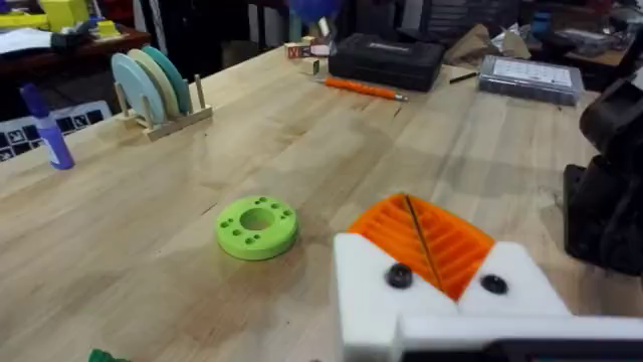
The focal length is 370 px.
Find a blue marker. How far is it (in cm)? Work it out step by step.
Location: (50, 132)
Edges: (28, 84), (66, 169)
Span in the image = sqrt((66 - 28)**2 + (169 - 84)**2) = 93 px
True span ~ 11.7 cm
Distance = focal length * true span / span in the image = 370 * 11.7 / 93 = 46.5 cm
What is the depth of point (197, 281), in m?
0.35
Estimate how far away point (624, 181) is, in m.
0.37
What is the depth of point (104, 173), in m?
0.50
